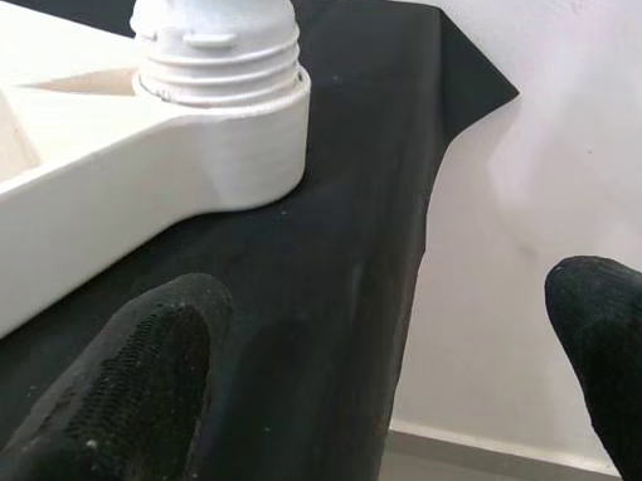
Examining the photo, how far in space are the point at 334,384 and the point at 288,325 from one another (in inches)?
1.13

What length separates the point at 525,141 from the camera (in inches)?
20.19

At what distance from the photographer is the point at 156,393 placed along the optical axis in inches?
2.78

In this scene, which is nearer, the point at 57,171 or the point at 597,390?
the point at 597,390

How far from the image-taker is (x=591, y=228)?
542mm

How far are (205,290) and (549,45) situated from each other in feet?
1.559

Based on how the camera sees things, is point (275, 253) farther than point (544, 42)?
No

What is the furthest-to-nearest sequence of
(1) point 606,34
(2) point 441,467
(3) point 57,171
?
(2) point 441,467 > (1) point 606,34 > (3) point 57,171

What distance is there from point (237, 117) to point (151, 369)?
15.1 cm

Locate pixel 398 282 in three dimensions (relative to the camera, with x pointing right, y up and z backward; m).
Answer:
(0.034, -0.019, -0.226)

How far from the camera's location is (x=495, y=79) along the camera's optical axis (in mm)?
460

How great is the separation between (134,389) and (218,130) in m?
0.154

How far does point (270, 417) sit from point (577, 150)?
0.469 metres

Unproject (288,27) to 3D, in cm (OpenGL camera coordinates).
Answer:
(-1.3, 8.6, -20.7)

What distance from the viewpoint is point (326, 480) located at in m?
0.139

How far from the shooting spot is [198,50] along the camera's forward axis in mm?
192

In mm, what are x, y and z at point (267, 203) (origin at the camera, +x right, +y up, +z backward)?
(-25, 17, -243)

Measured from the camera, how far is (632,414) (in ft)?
0.238

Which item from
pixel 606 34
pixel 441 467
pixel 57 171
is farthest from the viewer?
pixel 441 467

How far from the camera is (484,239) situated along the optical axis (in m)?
0.584

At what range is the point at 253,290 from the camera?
0.654 ft

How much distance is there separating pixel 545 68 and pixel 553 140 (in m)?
0.073

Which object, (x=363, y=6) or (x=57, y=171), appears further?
(x=363, y=6)
